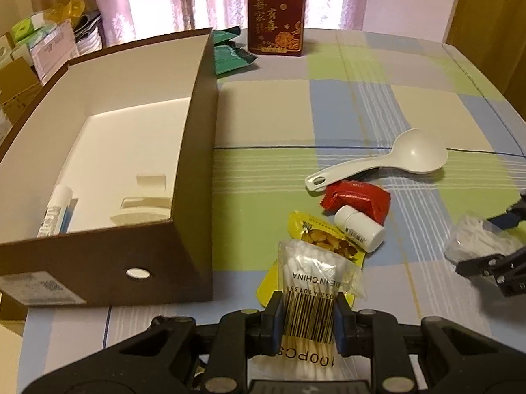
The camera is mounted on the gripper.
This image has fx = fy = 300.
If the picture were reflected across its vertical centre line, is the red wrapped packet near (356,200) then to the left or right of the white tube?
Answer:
Left
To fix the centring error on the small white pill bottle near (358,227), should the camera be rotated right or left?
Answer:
Right
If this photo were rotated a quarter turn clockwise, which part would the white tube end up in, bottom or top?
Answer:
Top
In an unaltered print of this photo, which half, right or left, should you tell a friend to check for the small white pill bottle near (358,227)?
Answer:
Right
